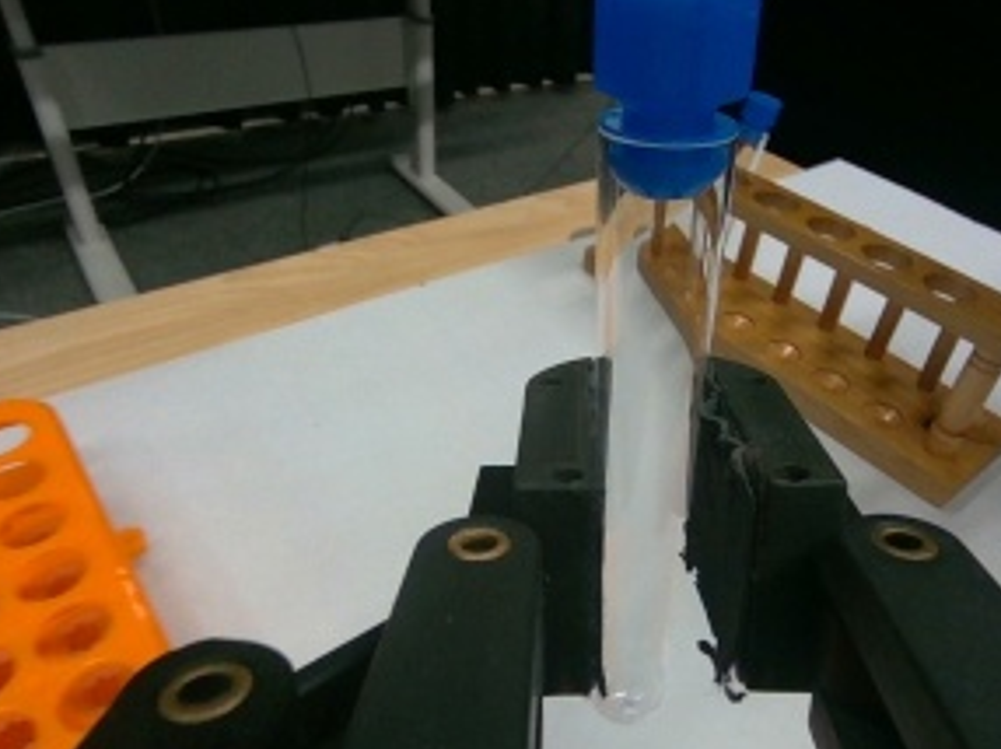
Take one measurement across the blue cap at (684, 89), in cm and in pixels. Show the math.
Actual size ≈ 1.2 cm
Edge pixels: (600, 89), (747, 89)
Size in pixels = 747 - 600 = 147 px
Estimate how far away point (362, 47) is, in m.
1.68
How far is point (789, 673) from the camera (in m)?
0.08
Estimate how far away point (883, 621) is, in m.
0.06
